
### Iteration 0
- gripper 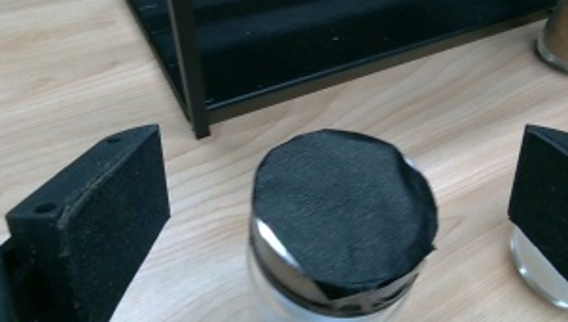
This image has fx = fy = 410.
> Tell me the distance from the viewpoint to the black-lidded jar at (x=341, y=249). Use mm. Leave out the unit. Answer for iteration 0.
109
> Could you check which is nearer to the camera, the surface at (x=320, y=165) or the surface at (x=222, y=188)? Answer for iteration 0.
surface at (x=320, y=165)

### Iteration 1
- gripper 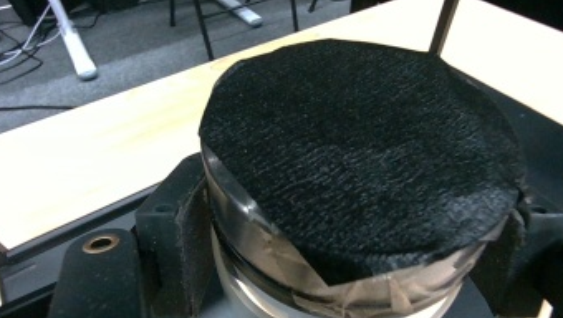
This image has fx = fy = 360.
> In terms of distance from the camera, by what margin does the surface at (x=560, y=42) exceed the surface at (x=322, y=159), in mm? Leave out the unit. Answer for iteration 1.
343
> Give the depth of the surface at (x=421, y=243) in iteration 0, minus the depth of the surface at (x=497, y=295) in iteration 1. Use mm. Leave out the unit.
32
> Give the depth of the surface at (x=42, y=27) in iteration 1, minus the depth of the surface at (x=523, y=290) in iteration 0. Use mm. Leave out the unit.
1533
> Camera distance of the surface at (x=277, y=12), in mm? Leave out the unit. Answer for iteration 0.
352
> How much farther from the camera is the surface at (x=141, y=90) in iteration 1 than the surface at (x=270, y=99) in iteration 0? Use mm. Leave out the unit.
67
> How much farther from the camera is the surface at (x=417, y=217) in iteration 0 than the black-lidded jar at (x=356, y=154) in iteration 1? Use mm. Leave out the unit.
53
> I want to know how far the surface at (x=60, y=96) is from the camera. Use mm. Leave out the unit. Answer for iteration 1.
1410
